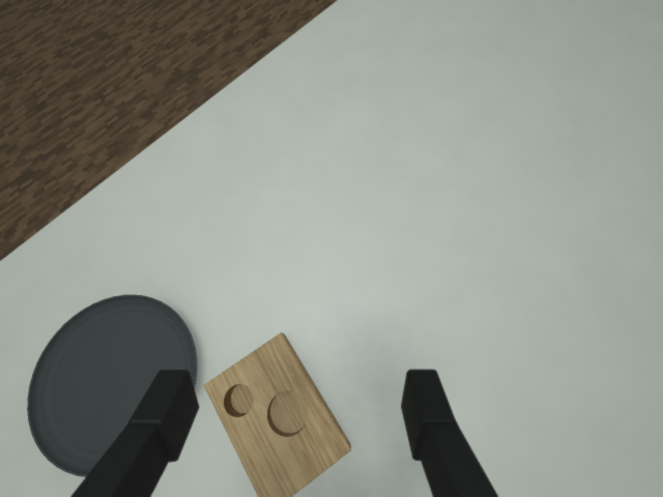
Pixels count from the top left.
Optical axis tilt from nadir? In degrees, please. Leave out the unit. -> 19
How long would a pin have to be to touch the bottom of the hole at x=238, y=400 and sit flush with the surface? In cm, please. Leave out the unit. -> 1.7
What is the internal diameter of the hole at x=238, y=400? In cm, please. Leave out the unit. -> 2.4
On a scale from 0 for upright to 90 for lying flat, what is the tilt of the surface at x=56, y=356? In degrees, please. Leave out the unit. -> 66
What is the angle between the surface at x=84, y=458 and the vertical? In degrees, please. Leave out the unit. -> 67
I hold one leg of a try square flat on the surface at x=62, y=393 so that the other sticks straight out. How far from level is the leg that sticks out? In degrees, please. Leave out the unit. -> 90
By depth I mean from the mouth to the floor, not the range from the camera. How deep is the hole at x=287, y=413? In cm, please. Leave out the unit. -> 1.2
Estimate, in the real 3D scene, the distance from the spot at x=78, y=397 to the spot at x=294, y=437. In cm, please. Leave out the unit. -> 19.5
